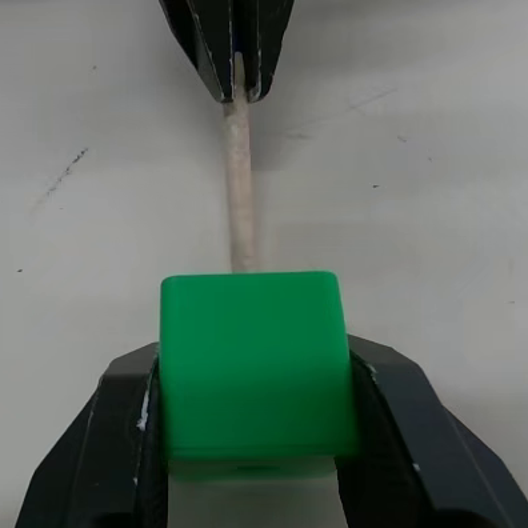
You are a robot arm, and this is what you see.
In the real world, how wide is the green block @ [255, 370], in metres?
0.027 m
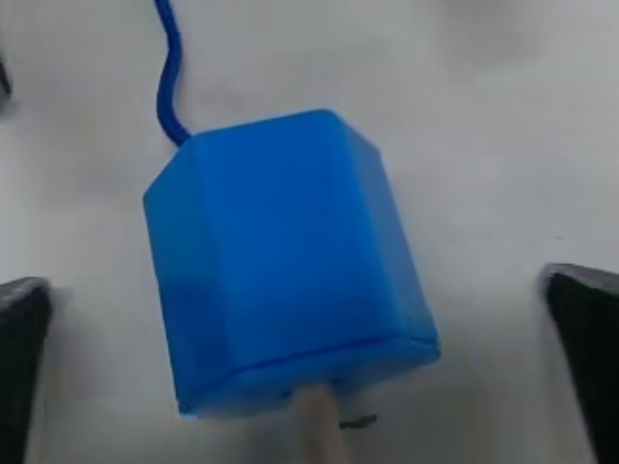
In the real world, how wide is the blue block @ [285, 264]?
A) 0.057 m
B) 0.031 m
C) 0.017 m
B) 0.031 m
